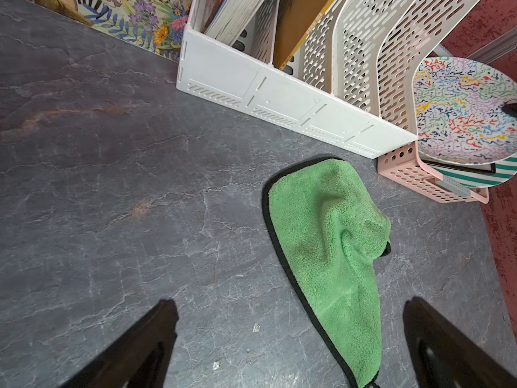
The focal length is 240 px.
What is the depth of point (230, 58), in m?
0.229
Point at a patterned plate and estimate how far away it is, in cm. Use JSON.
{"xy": [467, 131], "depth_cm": 44.0}
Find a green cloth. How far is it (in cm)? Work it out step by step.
Pixel: (329, 226)
Edge pixels: (297, 292), (384, 248)
Apparent size = sqrt((384 - 297)^2 + (292 - 248)^2) = 97 px
True size ≈ 12.2 cm
Depth = focal length * true size / apparent size = 240 * 12.2 / 97 = 30.2 cm
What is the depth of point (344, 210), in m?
0.306
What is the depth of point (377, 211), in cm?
34.7
